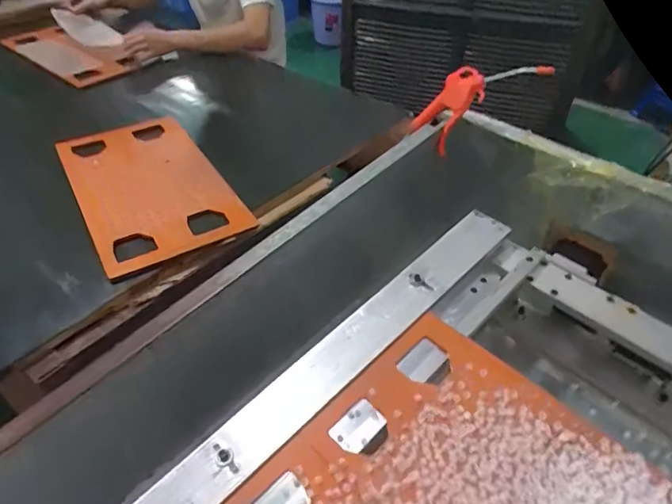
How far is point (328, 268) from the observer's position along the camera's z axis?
79.7 centimetres

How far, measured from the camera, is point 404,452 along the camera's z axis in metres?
0.553

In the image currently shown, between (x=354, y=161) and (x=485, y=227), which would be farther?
(x=354, y=161)

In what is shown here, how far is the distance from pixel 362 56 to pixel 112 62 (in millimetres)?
1256

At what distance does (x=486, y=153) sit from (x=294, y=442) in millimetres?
540

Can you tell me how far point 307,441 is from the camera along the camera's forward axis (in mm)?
577

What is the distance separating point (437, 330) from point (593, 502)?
247mm

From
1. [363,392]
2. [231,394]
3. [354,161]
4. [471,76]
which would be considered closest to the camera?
[363,392]

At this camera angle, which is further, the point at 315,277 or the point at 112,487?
the point at 315,277

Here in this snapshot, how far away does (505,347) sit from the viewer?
85.0cm

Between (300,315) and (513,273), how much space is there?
13.21 inches

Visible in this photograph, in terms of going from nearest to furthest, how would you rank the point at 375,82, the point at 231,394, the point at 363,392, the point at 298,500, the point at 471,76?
1. the point at 298,500
2. the point at 363,392
3. the point at 471,76
4. the point at 231,394
5. the point at 375,82

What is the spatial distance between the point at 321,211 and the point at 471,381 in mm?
297

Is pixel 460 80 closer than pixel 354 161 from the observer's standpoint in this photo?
Yes

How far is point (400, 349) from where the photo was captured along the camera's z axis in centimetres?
64.8

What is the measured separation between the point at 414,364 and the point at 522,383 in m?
0.129

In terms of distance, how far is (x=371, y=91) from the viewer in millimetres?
2336

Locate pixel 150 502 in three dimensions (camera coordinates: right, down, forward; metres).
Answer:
(-0.196, 0.266, 0.538)

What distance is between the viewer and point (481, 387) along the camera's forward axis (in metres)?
0.599

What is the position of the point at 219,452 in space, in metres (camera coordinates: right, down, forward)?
(-0.130, 0.224, 0.569)

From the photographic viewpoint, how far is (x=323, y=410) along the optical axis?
23.59 inches

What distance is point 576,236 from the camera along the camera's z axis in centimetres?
83.6

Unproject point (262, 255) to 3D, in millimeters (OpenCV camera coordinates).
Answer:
(-94, 5, 654)
